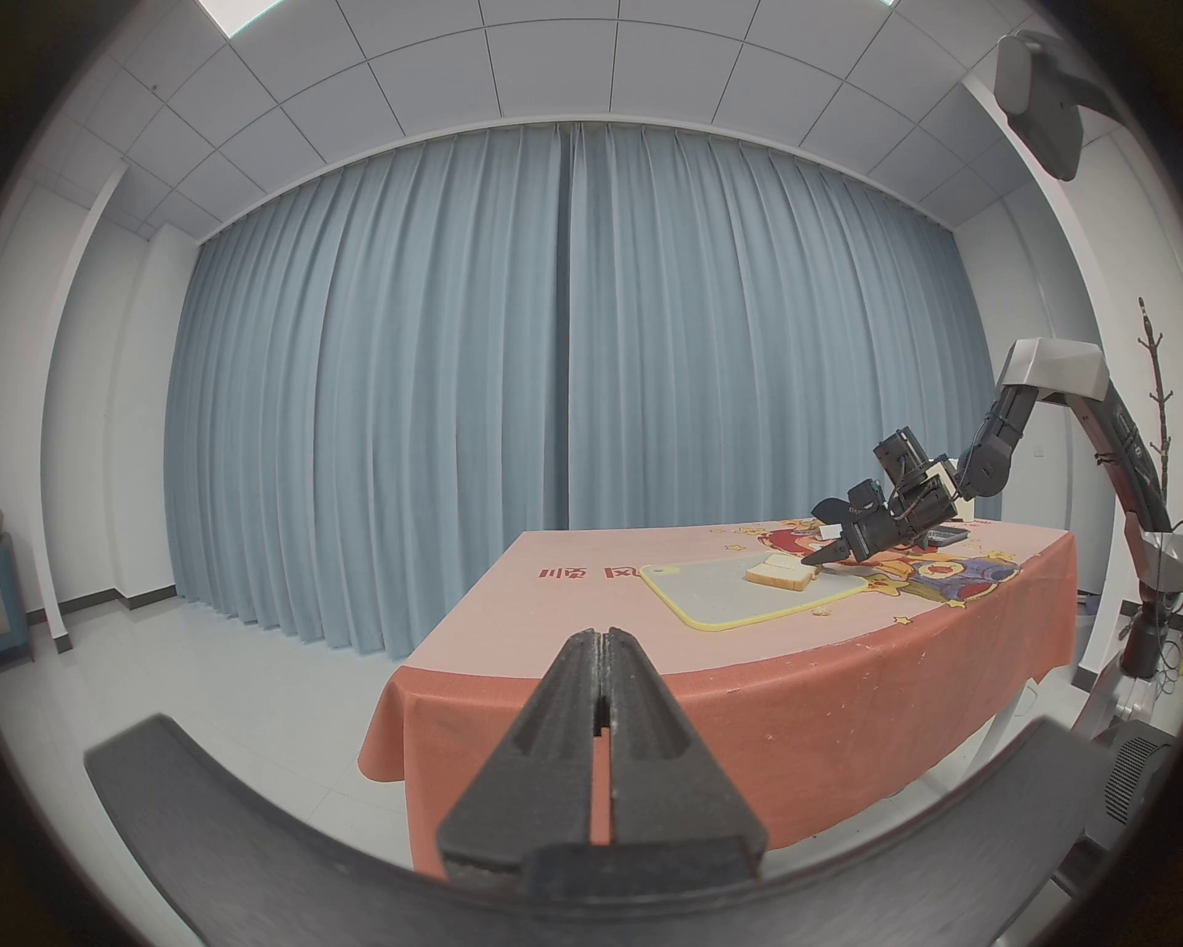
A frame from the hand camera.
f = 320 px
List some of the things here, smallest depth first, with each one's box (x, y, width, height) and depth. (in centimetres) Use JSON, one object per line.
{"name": "grey cutting board", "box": [640, 551, 228, 80], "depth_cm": 34.4}
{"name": "bread slice", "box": [745, 553, 74, 38], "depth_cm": 36.6}
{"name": "blue curtain", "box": [165, 124, 827, 534], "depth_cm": 126.0}

